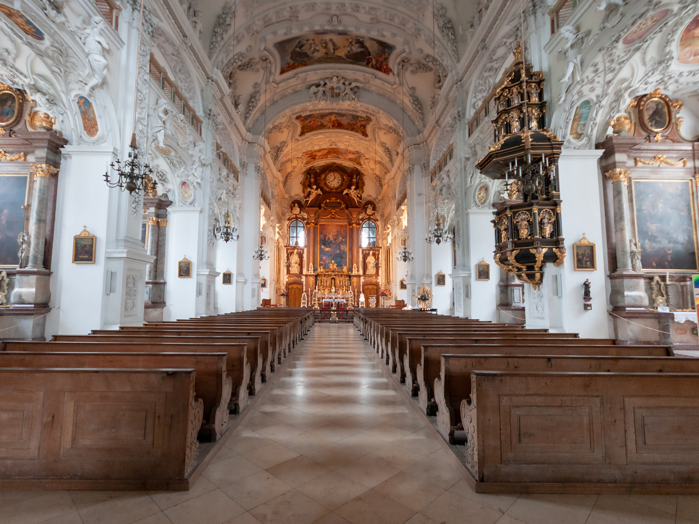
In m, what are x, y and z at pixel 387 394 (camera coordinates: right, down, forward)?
(0.46, 1.64, 4.87)

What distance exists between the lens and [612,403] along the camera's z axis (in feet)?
8.24

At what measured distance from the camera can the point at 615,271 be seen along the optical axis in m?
7.35

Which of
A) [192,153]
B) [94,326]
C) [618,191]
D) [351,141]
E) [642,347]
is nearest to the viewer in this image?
[642,347]

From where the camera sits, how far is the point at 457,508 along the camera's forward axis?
225 cm

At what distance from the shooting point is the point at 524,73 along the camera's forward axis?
6978 millimetres

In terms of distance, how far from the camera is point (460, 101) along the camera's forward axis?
469 inches

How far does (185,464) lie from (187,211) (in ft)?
33.4

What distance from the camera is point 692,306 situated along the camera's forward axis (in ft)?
26.4

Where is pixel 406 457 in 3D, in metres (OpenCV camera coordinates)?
(0.42, 1.48, 2.97)

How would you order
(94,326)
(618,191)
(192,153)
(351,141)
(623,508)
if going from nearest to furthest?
1. (623,508)
2. (94,326)
3. (618,191)
4. (192,153)
5. (351,141)

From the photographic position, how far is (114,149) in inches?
275

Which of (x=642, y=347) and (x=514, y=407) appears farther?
(x=642, y=347)

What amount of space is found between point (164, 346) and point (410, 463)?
2.61 m

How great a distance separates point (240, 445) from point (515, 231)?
18.9 feet

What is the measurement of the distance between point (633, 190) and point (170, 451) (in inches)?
375

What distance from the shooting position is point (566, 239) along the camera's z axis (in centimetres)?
692

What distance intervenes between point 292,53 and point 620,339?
47.4 ft

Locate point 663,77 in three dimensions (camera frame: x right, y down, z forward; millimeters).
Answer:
(5895, -3481, 7572)

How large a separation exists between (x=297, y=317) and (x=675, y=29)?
376 inches

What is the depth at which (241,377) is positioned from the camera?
391 centimetres

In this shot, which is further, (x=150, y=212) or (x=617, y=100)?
(x=150, y=212)

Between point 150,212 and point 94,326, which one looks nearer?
point 94,326
